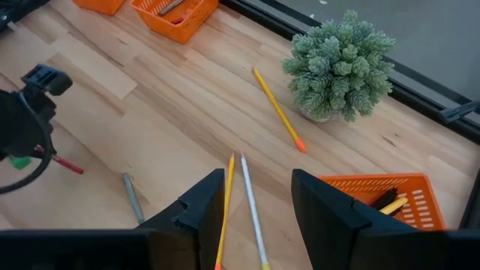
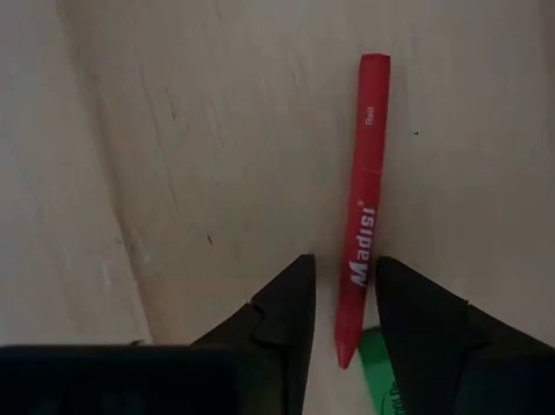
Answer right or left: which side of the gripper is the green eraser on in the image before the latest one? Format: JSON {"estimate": "left"}
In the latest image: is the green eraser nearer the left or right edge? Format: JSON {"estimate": "right"}
